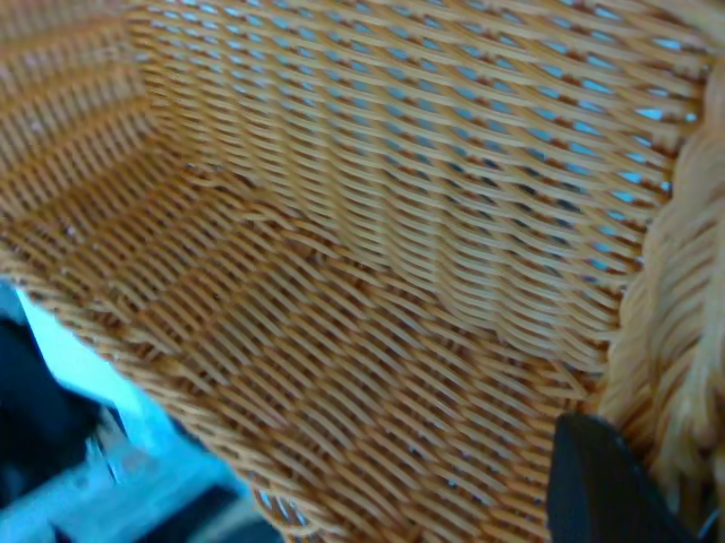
Pixel (443, 523) appears at a camera distance of 21.0 cm.
